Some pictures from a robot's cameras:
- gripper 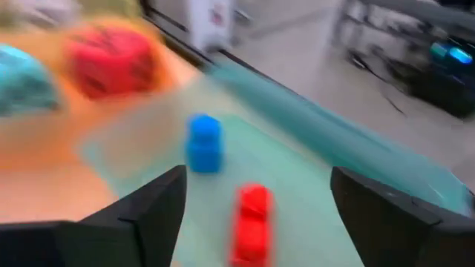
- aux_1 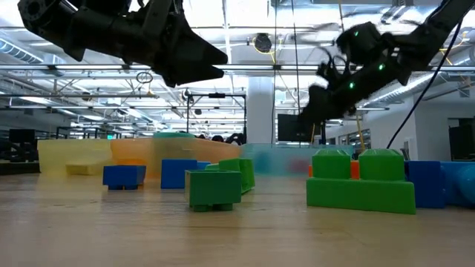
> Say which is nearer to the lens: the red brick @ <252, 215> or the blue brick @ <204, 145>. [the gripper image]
The red brick.
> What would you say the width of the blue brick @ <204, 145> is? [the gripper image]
0.036 m.
